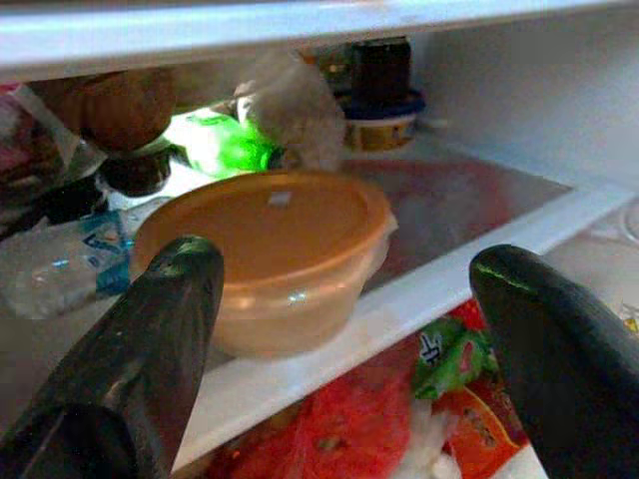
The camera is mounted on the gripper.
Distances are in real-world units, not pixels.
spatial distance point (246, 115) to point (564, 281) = 35.2 cm.
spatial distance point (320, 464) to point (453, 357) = 13.1 cm.
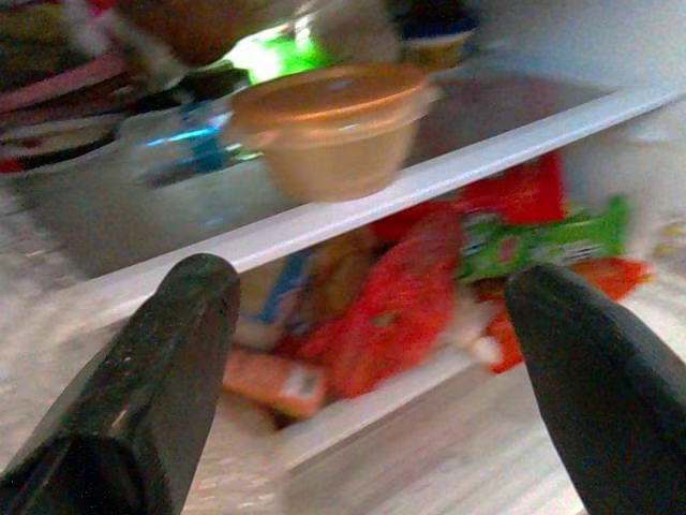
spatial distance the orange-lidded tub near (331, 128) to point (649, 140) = 34.6 cm.
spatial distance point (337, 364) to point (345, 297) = 6.2 cm.
